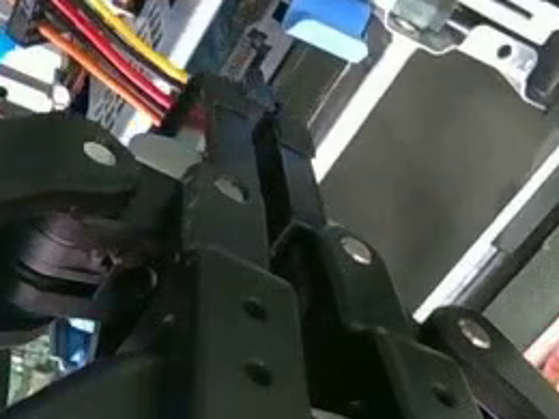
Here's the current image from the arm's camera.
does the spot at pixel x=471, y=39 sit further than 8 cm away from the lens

Yes

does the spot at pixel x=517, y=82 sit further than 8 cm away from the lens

Yes

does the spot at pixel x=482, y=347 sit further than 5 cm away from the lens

Yes

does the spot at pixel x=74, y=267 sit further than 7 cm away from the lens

Yes

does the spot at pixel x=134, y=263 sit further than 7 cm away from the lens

Yes

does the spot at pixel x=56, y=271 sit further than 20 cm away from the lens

No

